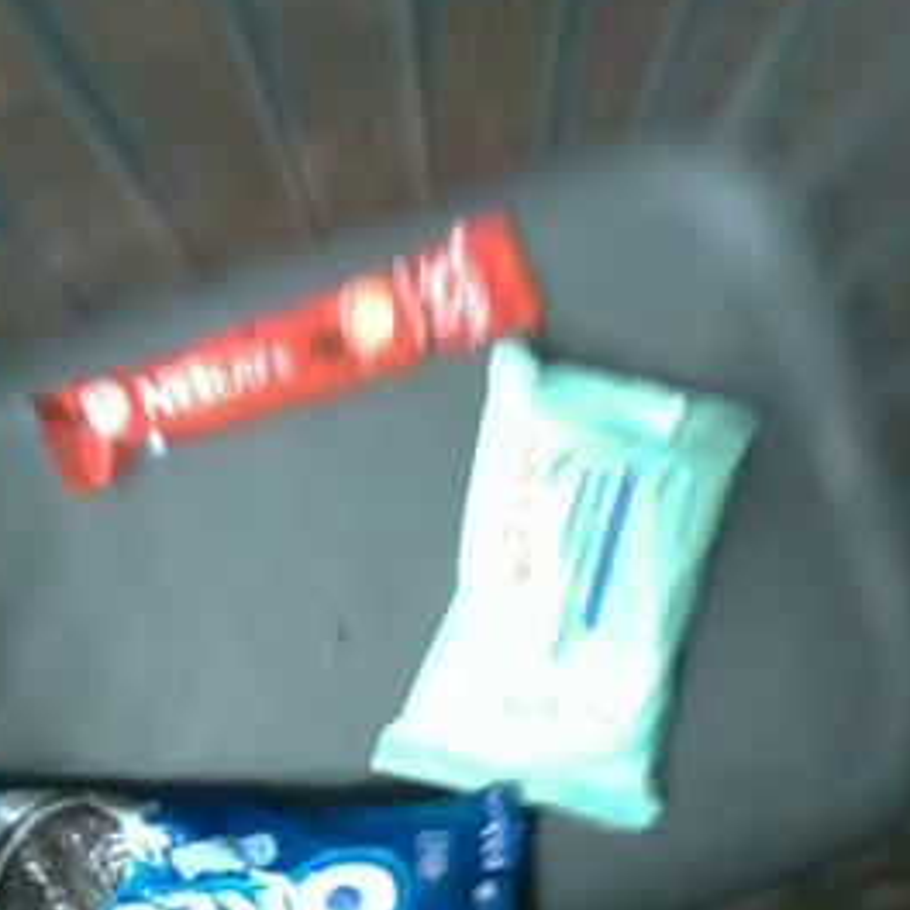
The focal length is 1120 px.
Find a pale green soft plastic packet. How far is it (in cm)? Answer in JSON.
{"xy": [611, 449], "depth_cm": 32.5}
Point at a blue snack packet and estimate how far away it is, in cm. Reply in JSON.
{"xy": [39, 880], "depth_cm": 33.2}
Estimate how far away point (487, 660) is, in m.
0.329
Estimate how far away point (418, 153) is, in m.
0.307
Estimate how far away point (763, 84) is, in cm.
30.6
